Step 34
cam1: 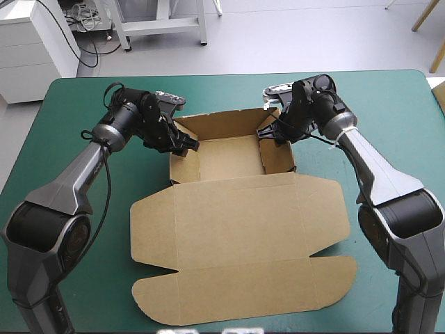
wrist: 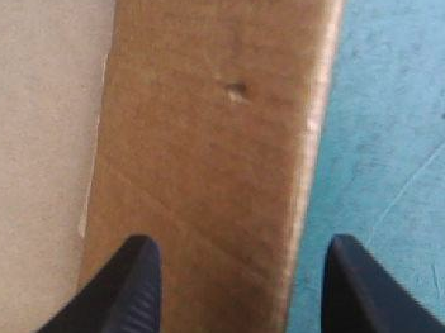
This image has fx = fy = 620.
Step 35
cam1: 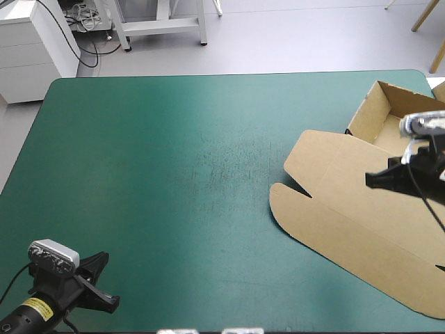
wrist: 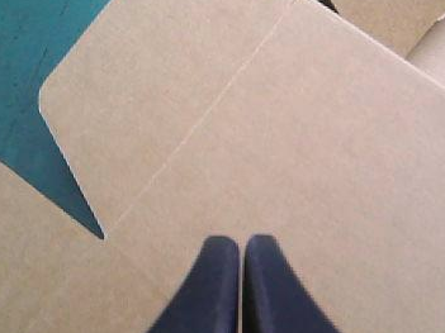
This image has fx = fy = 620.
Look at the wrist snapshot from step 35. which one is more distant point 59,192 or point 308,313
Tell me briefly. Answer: Point 59,192 sits farther back.
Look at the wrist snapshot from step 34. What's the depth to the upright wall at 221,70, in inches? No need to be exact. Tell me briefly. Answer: 5 inches from the camera.
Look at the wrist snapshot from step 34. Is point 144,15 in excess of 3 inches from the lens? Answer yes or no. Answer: Yes
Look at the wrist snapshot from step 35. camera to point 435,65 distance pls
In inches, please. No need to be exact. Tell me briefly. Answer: Point 435,65 sits about 17 inches away.
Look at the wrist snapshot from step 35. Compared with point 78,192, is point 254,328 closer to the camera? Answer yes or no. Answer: Yes
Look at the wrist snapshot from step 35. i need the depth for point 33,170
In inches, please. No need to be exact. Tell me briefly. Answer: Estimated at 16 inches.
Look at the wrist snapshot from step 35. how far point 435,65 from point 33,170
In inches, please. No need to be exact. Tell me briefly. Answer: Around 11 inches.
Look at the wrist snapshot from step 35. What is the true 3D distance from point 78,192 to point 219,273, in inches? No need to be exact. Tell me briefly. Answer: Roughly 13 inches in a straight line.
